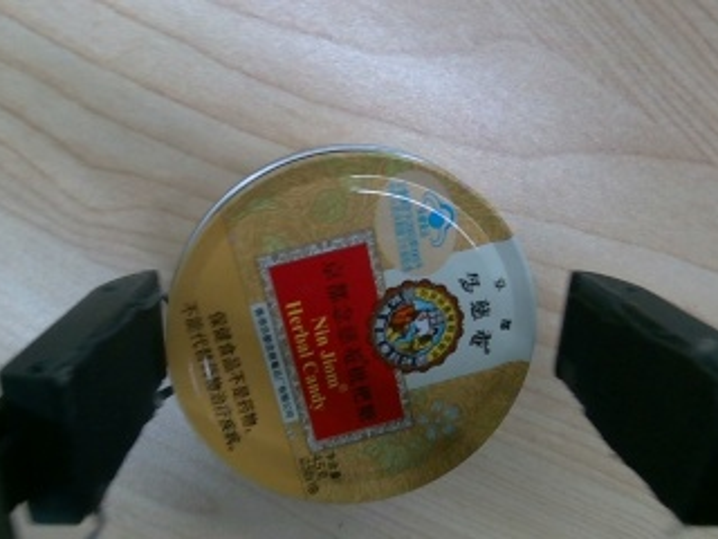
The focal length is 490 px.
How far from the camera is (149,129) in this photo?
0.096m

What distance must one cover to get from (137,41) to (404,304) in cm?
7.2

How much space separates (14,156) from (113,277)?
1.21 inches

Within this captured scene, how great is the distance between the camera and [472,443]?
0.326ft

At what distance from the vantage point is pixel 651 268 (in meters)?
0.124

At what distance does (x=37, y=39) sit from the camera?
0.289 ft

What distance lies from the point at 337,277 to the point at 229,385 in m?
0.028

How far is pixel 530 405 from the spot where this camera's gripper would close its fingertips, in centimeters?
5.5

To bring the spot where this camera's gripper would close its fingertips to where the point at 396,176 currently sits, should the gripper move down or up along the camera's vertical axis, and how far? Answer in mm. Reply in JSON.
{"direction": "up", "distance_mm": 22}

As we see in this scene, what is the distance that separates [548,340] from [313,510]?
74mm

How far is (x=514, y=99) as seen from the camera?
10.7 centimetres

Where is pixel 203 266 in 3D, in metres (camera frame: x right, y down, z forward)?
(-0.027, -0.001, 0.082)

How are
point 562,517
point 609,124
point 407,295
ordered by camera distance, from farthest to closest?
point 562,517 → point 609,124 → point 407,295

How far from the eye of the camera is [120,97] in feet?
0.306

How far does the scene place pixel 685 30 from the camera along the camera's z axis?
10.9 centimetres

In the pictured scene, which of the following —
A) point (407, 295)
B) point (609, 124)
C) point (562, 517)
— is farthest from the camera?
point (562, 517)

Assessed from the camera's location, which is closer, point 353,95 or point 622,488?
point 353,95

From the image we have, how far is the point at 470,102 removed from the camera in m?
0.106

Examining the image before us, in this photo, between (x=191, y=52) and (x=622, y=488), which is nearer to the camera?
(x=191, y=52)

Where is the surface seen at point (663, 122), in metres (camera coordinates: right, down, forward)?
(0.068, -0.033, 0.114)

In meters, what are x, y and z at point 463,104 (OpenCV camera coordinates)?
(0.022, -0.035, 0.105)

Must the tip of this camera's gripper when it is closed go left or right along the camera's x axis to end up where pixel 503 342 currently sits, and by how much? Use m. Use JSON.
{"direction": "right", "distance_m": 0.027}

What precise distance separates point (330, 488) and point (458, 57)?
0.301 ft

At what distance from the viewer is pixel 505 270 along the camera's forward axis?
3.60 inches

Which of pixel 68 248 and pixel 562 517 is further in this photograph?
pixel 562 517

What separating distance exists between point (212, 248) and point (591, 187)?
0.283ft

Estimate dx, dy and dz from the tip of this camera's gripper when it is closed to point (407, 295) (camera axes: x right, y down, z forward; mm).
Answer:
(8, -2, -23)
